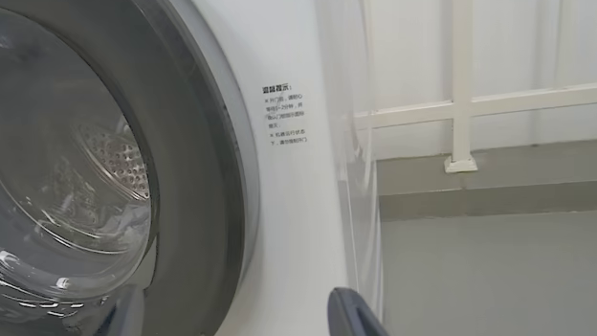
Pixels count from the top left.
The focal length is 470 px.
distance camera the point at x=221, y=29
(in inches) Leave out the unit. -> 14
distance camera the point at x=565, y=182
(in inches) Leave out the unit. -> 45
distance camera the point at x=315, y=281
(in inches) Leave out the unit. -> 16
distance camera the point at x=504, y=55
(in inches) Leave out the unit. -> 47
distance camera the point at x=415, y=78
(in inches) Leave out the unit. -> 47
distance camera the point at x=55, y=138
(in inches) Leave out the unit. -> 18
